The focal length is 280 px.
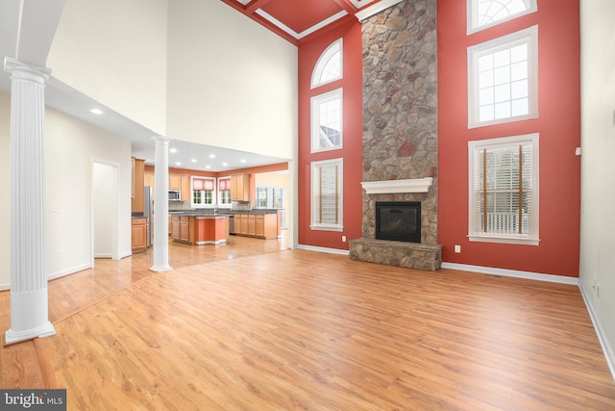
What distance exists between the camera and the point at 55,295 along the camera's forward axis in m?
3.84

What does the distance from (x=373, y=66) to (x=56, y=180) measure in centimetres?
653

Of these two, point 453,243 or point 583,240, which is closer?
point 583,240

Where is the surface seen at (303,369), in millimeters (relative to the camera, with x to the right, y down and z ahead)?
(-32, 1214, 2074)

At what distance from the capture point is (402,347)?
2.39m

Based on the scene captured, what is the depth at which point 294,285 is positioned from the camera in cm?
432

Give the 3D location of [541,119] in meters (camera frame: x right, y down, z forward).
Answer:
(3.73, -1.36, 4.45)

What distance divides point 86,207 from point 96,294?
2.21 metres

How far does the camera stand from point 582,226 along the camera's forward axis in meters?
3.93

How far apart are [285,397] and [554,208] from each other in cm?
490

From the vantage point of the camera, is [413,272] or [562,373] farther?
[413,272]

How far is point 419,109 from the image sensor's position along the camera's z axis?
5680 millimetres

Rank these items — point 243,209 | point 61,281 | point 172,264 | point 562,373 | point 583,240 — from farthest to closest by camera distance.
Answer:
point 243,209
point 172,264
point 61,281
point 583,240
point 562,373

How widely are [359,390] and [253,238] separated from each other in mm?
8902

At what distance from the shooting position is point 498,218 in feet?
16.0

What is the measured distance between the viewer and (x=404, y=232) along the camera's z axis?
5.91 meters

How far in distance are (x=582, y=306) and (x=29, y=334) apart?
588cm

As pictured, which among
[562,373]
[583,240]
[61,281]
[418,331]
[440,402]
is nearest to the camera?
[440,402]

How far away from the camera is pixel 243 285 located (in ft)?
14.2

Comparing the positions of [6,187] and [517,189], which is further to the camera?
[517,189]

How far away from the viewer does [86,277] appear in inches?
187

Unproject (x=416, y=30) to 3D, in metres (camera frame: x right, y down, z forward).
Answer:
(2.23, -3.58, 5.71)

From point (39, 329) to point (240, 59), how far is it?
6074 mm
